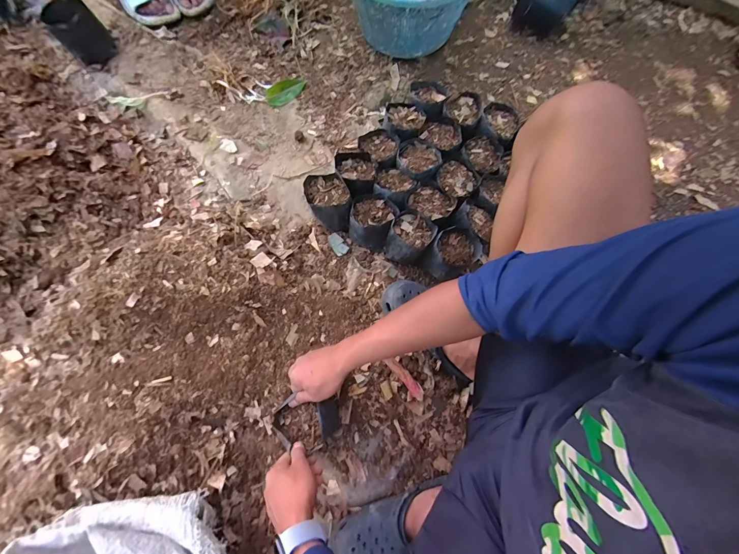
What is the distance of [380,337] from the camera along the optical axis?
0.473 metres

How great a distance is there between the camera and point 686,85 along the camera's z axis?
0.967 metres

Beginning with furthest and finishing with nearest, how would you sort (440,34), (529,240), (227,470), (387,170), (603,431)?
1. (440,34)
2. (387,170)
3. (227,470)
4. (529,240)
5. (603,431)

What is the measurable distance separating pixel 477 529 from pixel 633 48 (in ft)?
4.424

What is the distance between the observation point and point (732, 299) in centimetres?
18.3

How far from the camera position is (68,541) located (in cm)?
45.2

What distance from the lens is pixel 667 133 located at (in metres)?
0.947

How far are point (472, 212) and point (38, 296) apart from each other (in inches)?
37.44

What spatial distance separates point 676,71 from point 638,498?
128.2 cm

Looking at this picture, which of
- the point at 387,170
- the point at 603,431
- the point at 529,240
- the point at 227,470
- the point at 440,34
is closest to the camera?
the point at 603,431

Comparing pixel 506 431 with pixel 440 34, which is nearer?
pixel 506 431

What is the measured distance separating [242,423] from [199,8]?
3.929ft

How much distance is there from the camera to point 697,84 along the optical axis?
0.987 metres

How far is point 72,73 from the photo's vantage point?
910 millimetres

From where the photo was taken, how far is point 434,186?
727 millimetres

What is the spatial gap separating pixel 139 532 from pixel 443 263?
0.658 metres

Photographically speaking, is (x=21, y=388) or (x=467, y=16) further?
(x=467, y=16)

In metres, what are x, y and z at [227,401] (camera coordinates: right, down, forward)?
(-0.264, 0.233, 0.611)

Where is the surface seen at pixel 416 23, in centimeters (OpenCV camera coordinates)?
(12.7, -67.9, 87.9)

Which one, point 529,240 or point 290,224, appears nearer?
point 529,240

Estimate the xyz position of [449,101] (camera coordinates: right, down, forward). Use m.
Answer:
(0.197, -0.429, 0.804)

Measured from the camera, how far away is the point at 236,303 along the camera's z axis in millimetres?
662

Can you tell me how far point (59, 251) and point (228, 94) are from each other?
557 millimetres
